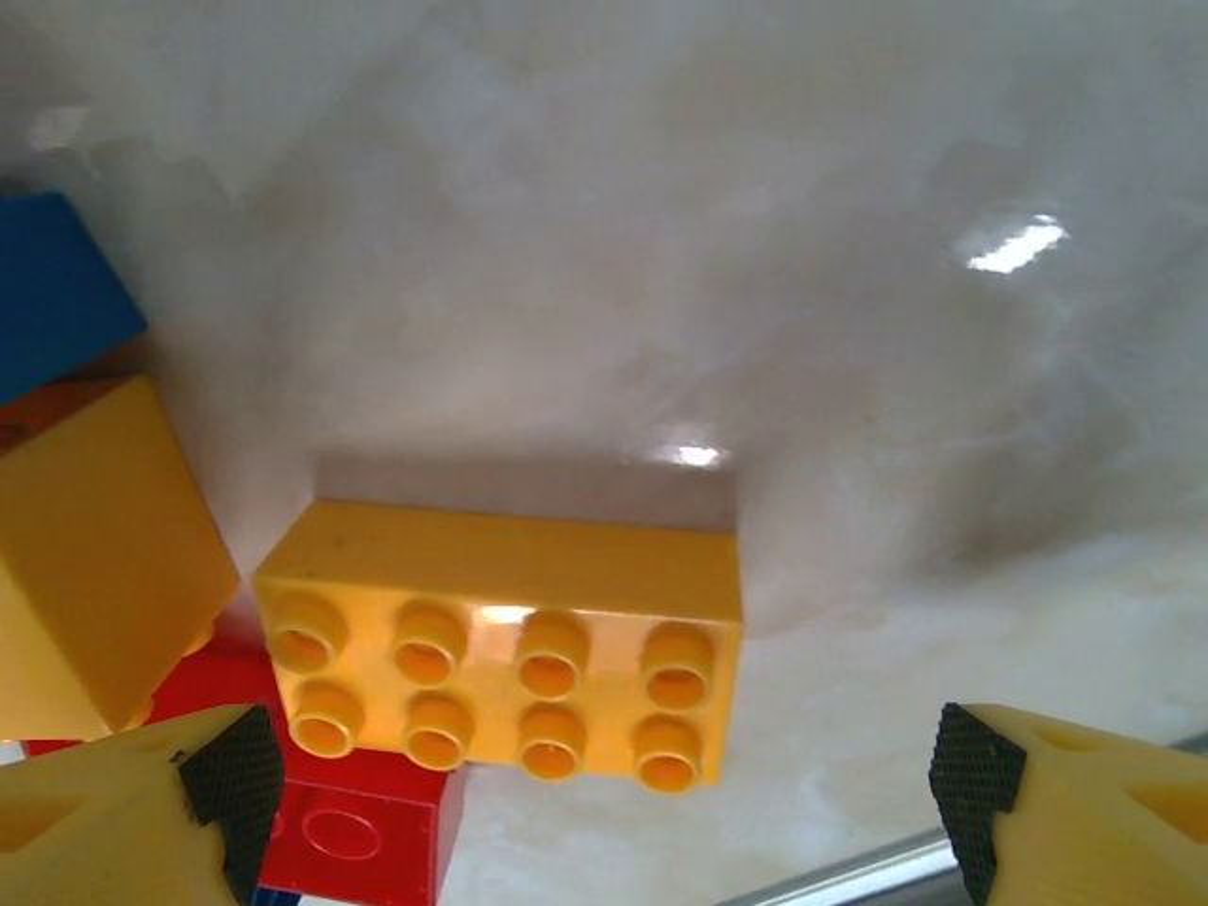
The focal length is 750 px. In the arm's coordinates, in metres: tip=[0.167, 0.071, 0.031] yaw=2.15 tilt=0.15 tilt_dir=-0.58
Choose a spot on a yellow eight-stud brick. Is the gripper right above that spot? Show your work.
Yellow eight-stud brick: at (501, 644)
Where the gripper would land: (615, 700)
Error right in the picture ≈ -0.015 m
Error up in the picture ≈ 0.008 m
Picture right, in the arm's axes = (cos(yaw), sin(yaw)) = (cos(2.15), sin(2.15)) = (-0.547, 0.837)
Picture up, in the arm's axes = (-sin(yaw), cos(yaw)) = (-0.837, -0.547)
Move = error right · picture right + error up · picture up = -0.015 · (-0.547, 0.837) + 0.008 · (-0.837, -0.547) = (0.002, -0.017) m
Goal = tip + move = (0.167, 0.071) + (0.002, -0.017) = (0.169, 0.054) m
Length of the move = √(0.002² + (-0.017)²) = 0.017 m
Lined up (within 0.02 m)? 0.017 < 0.02, so yes
